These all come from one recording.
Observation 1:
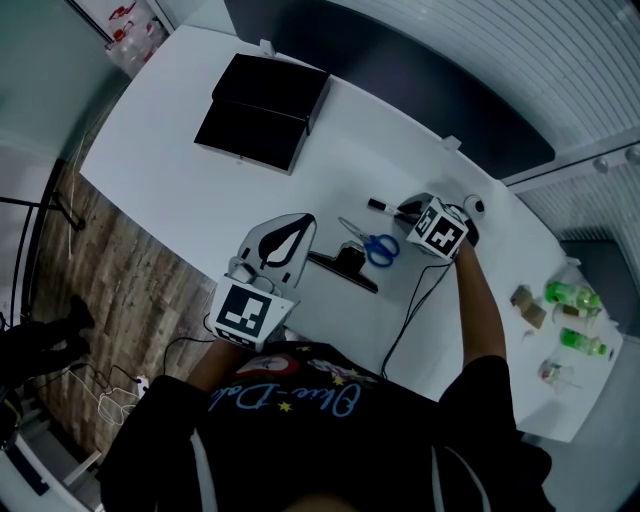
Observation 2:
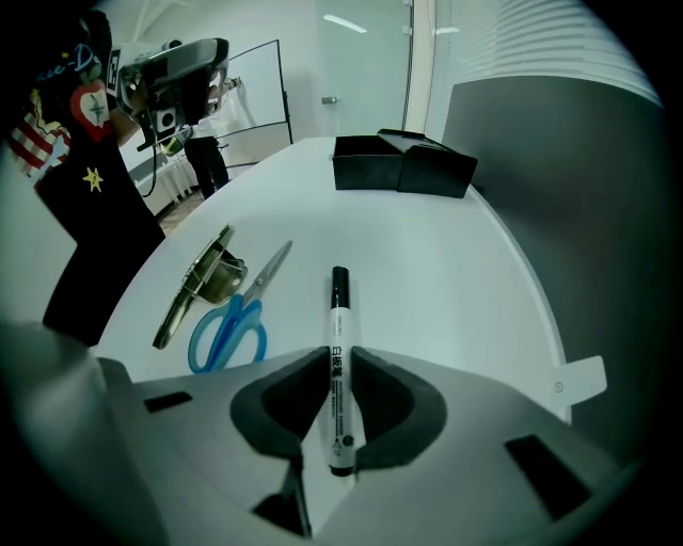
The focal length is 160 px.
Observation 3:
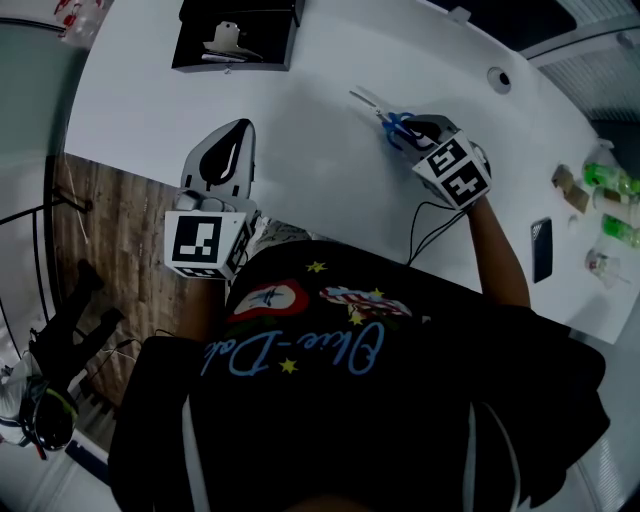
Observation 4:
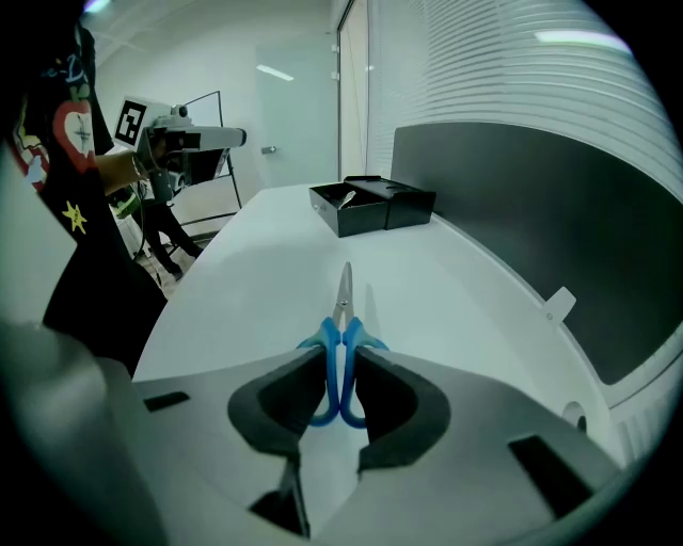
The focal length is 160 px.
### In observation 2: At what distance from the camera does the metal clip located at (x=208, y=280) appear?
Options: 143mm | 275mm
143mm

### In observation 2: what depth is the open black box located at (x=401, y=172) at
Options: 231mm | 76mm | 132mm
231mm

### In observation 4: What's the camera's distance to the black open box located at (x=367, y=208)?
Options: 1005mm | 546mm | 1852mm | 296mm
296mm

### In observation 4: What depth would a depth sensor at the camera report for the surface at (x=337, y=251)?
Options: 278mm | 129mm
278mm

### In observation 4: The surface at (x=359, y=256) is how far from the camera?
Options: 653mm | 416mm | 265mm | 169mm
265mm

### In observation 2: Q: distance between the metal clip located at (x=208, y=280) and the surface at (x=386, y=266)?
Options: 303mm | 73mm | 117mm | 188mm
188mm

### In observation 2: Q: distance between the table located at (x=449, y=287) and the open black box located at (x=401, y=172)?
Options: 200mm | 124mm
200mm

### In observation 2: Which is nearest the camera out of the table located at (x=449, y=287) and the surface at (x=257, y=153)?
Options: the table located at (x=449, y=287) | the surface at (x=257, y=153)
the table located at (x=449, y=287)

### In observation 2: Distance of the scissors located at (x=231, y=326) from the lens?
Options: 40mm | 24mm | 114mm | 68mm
114mm

